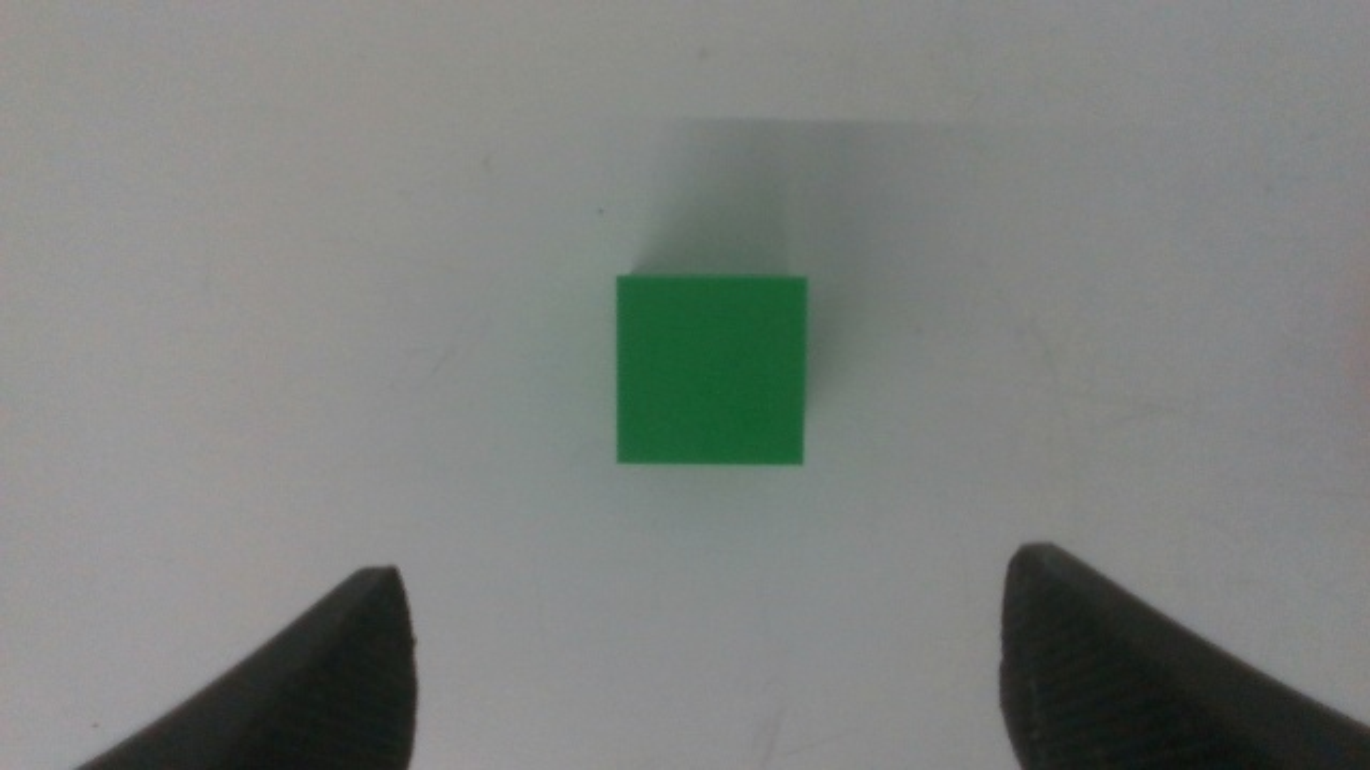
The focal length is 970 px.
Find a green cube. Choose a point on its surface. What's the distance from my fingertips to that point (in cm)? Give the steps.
Where the fingertips would meet: pixel (726, 622), depth: about 11.9 cm
Green cube: pixel (713, 368), depth: about 24.4 cm
Forward = object depth - fingertip depth = 24.4 - 11.9 = 12.5 cm
Right of the fingertips: about 0.1 cm
Down from the fingertips: about -3.4 cm
Distance = sqrt(forward^2 + right^2 + down^2) = sqrt(12.5^2 + 0.1^2 + (-3.4)^2) = 13.0 cm
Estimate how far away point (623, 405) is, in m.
0.246
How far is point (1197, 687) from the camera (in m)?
0.083
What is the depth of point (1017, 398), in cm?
29.8
